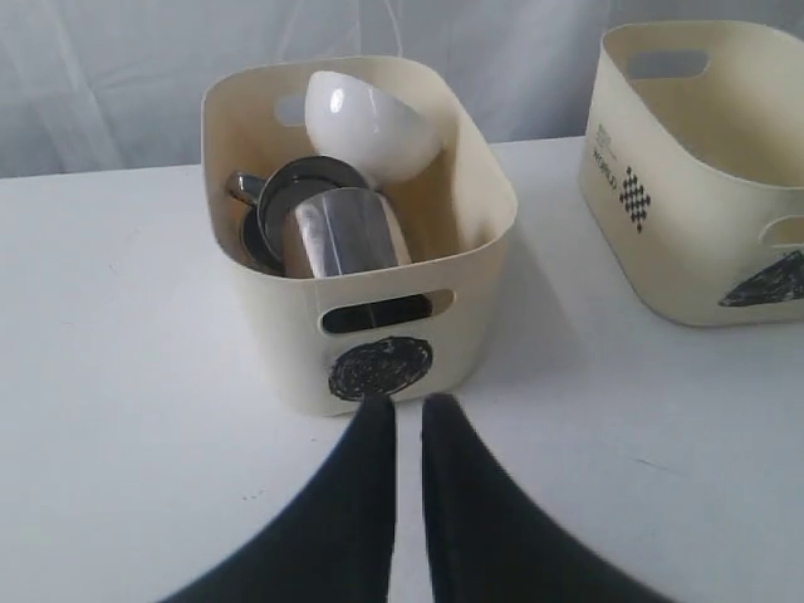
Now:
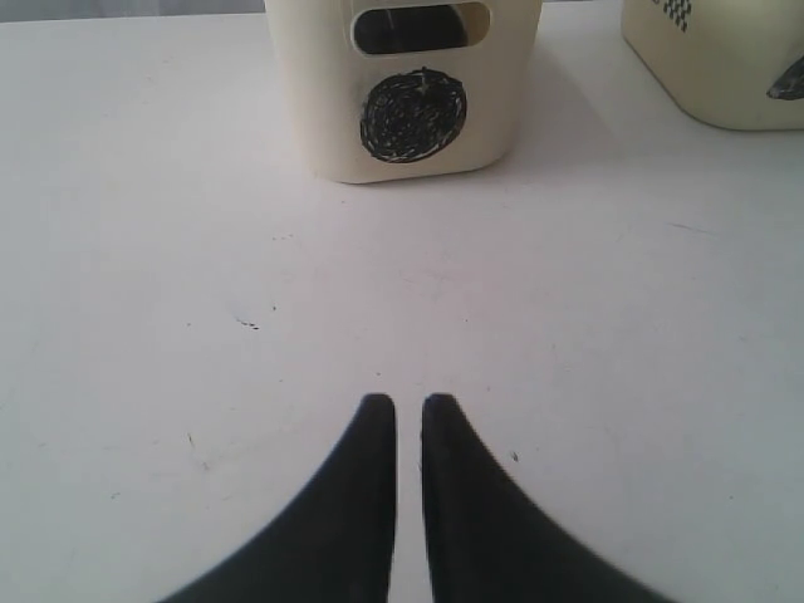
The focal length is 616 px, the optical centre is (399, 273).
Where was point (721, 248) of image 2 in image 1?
[680, 491]
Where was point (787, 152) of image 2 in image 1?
[739, 352]
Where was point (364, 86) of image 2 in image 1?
[333, 355]
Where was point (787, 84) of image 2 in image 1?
[737, 296]
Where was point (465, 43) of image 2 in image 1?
[429, 314]
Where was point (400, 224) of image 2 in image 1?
hidden
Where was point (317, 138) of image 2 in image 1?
[286, 385]
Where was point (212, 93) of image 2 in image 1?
[180, 283]
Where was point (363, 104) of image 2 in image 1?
[332, 367]
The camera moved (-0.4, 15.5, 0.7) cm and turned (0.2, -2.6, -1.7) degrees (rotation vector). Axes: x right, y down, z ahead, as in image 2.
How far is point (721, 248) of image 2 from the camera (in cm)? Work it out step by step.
Match in image 1: (680, 491)
Lens distortion: small
Without the rotation = (680, 491) rotated by (-0.2, 2.6, 1.7) degrees = (708, 507)
Parallax in y = 507 − 248 = 259 px
Pixels from centre = 507 − 273 = 234 px
Depth = (focal length × move down − pixels from centre × move ahead) ÷ parallax = (616 × 15.5 − 234 × 0.7) ÷ 259 = (9548 − 163.8) ÷ 259 = 9384.2 ÷ 259 = 36.2 cm
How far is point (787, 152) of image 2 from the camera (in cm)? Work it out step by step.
Match in image 1: (739, 352)
Lens distortion: small
Without the rotation = (739, 352) rotated by (-0.2, 2.6, 1.7) degrees = (774, 367)
Parallax in y = 367 − 152 = 215 px
Pixels from centre = 367 − 273 = 94 px
Depth = (focal length × move down − pixels from centre × move ahead) ÷ parallax = (616 × 15.5 − 94 × 0.7) ÷ 215 = (9548 − 65.8) ÷ 215 = 9482.2 ÷ 215 = 44.1 cm
